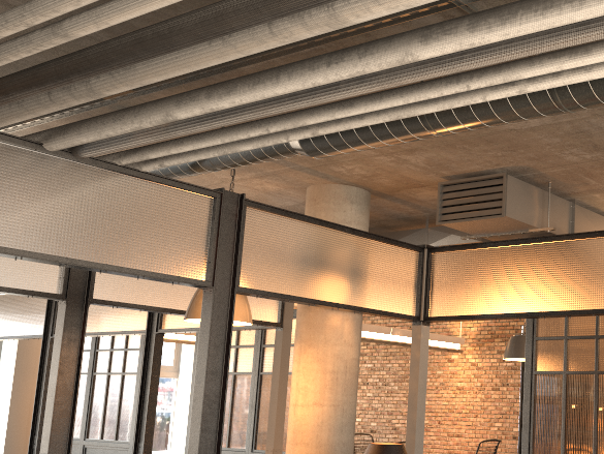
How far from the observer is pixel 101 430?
11.9m

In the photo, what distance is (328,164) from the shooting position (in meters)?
6.31

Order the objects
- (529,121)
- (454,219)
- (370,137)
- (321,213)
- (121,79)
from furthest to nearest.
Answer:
(321,213), (454,219), (529,121), (370,137), (121,79)

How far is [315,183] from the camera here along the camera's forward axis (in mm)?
6870

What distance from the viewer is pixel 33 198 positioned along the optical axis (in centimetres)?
507

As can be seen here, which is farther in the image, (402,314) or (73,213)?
(402,314)

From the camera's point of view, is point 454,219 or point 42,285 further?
point 42,285

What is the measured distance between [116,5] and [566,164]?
3.37 m

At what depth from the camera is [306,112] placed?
4.21 m

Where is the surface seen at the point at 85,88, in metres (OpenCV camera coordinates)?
(-0.88, -0.58, 4.14)

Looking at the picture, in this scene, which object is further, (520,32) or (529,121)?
(529,121)

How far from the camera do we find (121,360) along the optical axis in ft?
39.2

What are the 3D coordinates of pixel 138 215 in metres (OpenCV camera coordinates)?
(-0.89, -0.06, 5.45)

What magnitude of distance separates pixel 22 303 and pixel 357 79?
351 inches

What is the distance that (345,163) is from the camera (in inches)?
246

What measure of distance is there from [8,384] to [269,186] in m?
7.53

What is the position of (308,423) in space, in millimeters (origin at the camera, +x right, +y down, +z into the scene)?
(55, 1436, 6484)

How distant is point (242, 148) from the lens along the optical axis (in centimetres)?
478

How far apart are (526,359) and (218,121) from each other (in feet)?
13.6

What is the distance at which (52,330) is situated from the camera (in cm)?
1104

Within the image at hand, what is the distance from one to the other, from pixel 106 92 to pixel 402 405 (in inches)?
392

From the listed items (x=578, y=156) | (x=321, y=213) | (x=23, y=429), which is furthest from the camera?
(x=23, y=429)

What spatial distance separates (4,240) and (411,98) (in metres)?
2.33
